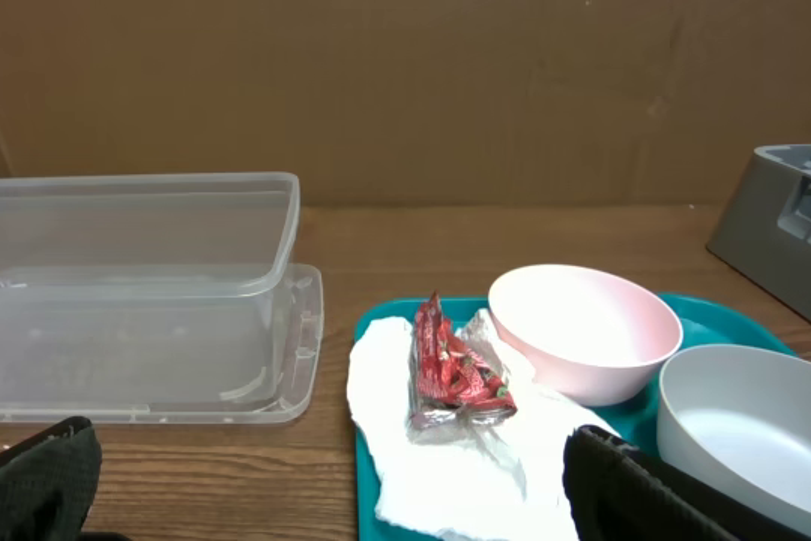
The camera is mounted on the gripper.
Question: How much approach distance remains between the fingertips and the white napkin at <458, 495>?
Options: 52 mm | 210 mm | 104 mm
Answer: 104 mm

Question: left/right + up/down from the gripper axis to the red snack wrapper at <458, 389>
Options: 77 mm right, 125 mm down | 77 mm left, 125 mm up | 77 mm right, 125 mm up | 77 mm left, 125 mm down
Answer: 77 mm right, 125 mm down

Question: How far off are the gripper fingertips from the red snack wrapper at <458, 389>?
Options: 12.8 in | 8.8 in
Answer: 8.8 in

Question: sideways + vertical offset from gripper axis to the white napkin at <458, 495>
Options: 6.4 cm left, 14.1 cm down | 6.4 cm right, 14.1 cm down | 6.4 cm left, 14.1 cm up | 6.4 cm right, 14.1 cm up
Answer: 6.4 cm right, 14.1 cm down

